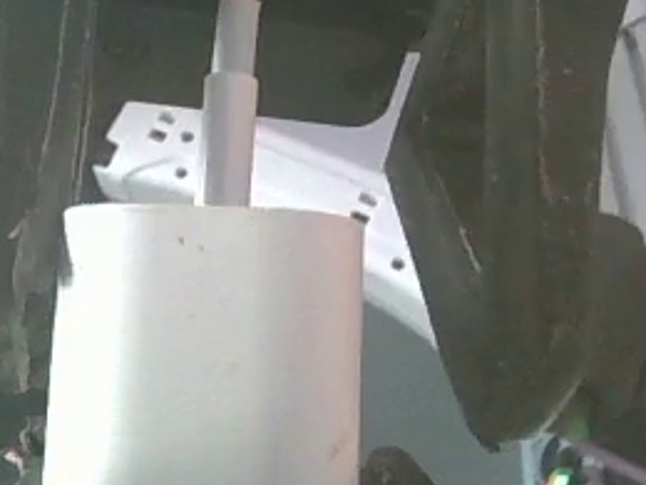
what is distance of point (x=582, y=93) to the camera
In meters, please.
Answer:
Point (x=582, y=93) lies at roughly 0.104 meters from the camera.
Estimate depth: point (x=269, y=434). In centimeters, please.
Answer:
Point (x=269, y=434) has a depth from the camera of 8.0 centimeters.
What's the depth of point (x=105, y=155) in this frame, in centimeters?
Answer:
In camera coordinates, point (x=105, y=155) has a depth of 46.3 centimeters.
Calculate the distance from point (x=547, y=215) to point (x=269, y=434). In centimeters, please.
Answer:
A string stretched from point (x=547, y=215) to point (x=269, y=434) would measure 3.7 centimeters.
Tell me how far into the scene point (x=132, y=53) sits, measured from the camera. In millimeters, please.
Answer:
The z-distance from the camera to point (x=132, y=53) is 153 millimeters.
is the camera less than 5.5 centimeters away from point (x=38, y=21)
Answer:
No.
